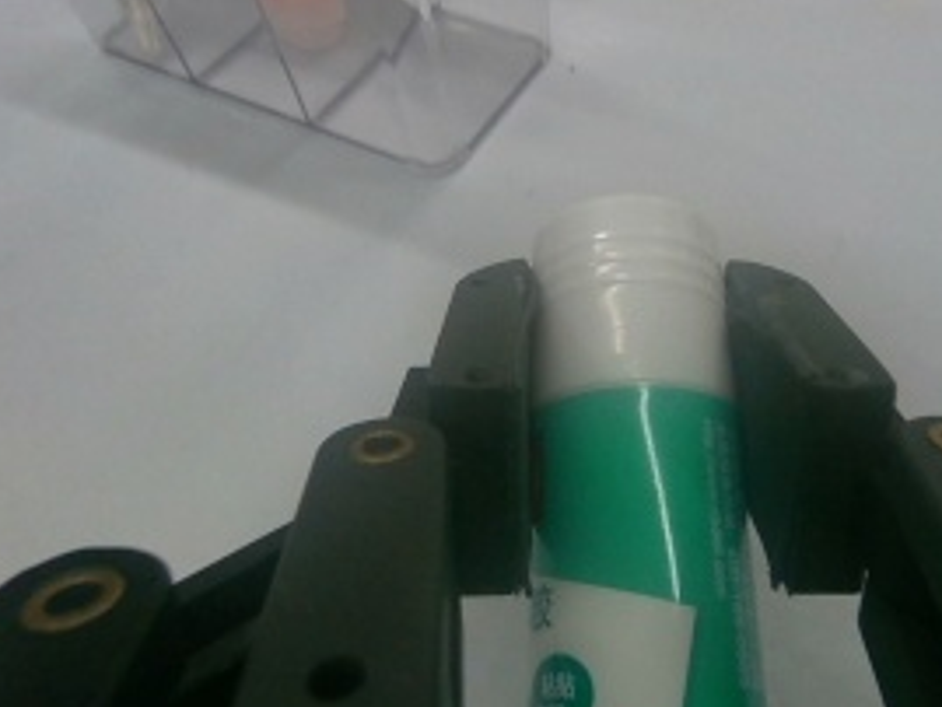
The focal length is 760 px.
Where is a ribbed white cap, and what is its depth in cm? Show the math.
Location: (628, 271)
Endpoints: (540, 300), (722, 293)
Size in pixels = sqrt((722 - 540)**2 + (300 - 293)**2) = 182 px
Real size ~ 2.4 cm
Depth = focal length * real size / size in pixels = 760 * 2.4 / 182 = 10.0 cm
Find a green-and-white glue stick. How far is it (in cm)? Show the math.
Location: (642, 589)
Endpoints: (544, 474), (737, 474)
Size in pixels = 737 - 544 = 193 px
Real size ~ 2.2 cm
Depth = focal length * real size / size in pixels = 760 * 2.2 / 193 = 8.7 cm
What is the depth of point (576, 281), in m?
0.100
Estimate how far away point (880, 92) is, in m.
0.202
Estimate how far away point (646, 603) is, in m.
0.079
